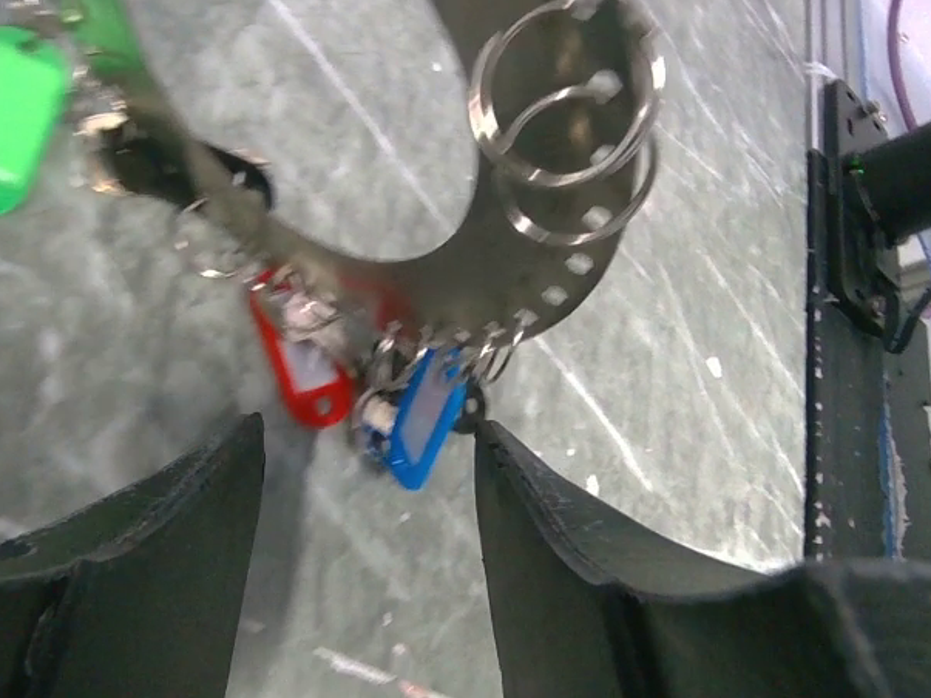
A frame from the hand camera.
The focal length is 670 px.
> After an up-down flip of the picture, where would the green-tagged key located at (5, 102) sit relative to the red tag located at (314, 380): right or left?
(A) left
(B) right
A
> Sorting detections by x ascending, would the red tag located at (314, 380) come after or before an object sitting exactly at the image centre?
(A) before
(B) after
A
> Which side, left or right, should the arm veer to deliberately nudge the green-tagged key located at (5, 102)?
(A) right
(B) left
B
